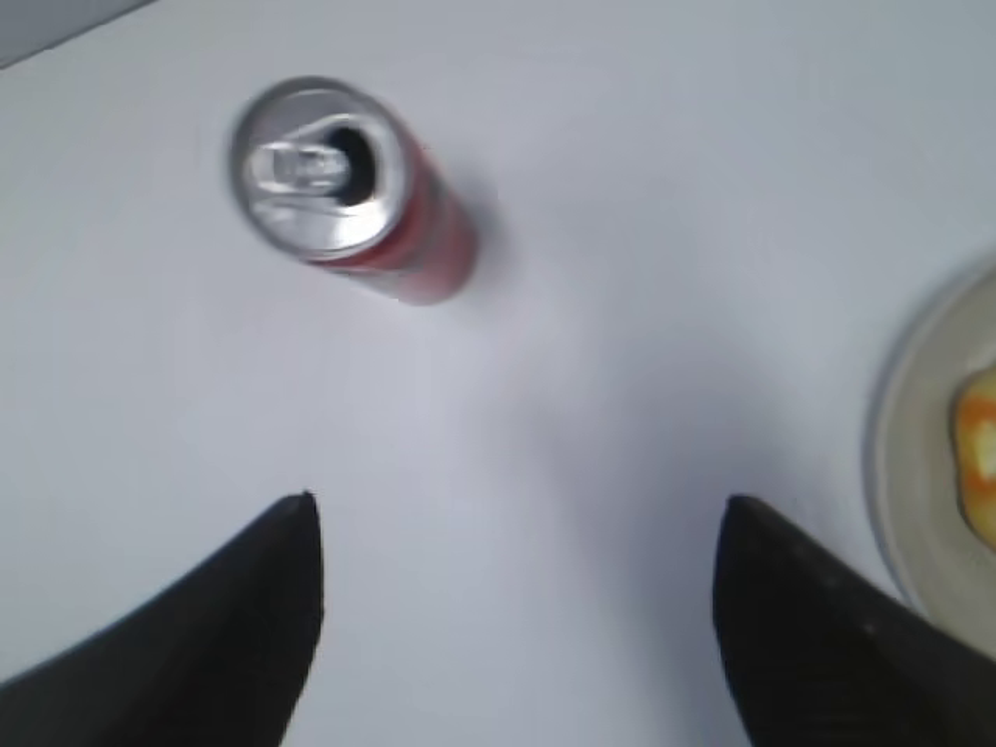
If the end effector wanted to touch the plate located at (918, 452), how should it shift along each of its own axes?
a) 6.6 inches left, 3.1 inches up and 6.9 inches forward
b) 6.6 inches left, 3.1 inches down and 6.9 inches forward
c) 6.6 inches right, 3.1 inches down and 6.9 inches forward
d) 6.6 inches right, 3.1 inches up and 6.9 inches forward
c

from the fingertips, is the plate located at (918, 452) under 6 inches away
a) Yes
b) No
b

